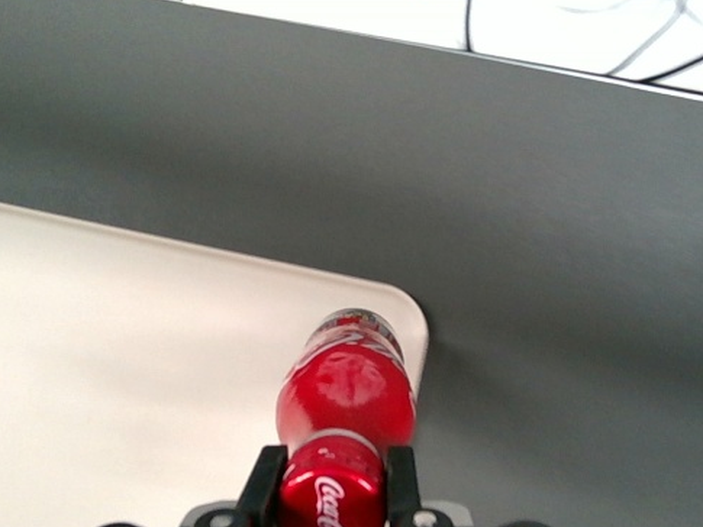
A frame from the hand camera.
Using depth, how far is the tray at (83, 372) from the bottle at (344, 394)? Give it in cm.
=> They're about 31.0 cm apart.
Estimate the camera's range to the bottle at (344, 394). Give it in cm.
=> Approximately 16.7 cm.
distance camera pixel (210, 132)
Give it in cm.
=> I'd say 41.9 cm.
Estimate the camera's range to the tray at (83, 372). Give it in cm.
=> 40.7 cm or so.
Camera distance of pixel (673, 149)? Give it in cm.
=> About 39.2 cm.
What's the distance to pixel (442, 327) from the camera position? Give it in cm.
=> That's 39.0 cm.
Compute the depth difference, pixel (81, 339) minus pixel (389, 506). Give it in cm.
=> Pixel (81, 339) is 29.5 cm farther back.
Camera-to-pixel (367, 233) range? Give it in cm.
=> It's 40.2 cm away.
